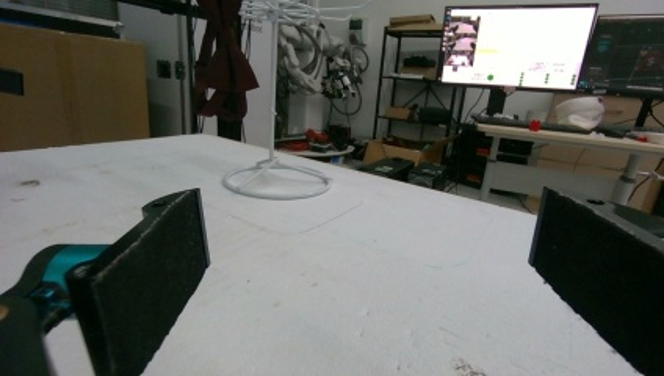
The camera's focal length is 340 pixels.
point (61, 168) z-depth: 0.43 meters
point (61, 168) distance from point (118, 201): 0.16 meters
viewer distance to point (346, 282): 0.24 meters
